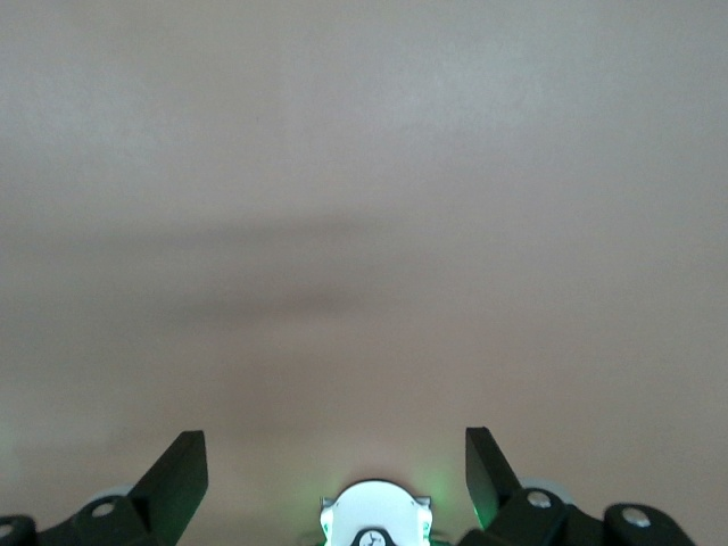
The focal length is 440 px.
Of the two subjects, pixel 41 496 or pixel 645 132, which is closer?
pixel 645 132

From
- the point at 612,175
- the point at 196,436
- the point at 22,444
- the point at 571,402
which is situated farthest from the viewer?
the point at 22,444

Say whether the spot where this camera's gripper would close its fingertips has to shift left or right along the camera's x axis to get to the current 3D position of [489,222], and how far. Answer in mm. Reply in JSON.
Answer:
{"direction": "right", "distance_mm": 180}

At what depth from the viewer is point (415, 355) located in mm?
667

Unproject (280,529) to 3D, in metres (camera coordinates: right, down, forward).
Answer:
(-0.153, 0.451, 0.773)

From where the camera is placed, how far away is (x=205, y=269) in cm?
64.3

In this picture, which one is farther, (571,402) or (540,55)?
(571,402)

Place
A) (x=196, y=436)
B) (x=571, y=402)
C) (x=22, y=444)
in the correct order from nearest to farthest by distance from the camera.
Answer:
(x=196, y=436), (x=571, y=402), (x=22, y=444)

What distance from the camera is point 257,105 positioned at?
1.893 ft

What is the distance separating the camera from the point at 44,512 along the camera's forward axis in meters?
0.78

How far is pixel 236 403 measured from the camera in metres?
0.70

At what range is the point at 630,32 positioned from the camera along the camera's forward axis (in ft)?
1.75

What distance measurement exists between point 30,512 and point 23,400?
23.1 cm

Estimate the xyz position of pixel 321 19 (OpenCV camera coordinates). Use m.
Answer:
(-0.057, -0.318, 0.545)

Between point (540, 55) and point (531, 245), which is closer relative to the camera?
point (540, 55)

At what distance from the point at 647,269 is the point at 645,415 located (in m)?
0.24

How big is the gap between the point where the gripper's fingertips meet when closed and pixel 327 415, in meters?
0.57

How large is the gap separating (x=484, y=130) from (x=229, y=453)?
2.097 ft

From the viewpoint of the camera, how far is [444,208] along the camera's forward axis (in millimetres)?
604

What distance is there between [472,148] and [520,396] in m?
0.38

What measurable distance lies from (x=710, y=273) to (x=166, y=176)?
772mm

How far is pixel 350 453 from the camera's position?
0.72 meters

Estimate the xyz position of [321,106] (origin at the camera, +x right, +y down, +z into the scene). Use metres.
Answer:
(-0.060, -0.220, 0.574)

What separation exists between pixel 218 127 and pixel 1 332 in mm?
481

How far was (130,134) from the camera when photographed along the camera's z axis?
0.59 meters

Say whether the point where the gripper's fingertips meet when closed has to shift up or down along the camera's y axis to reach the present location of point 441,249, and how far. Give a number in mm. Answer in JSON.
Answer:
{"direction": "up", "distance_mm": 95}

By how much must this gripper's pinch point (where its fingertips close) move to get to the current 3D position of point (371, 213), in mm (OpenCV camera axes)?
(17, -145, 446)
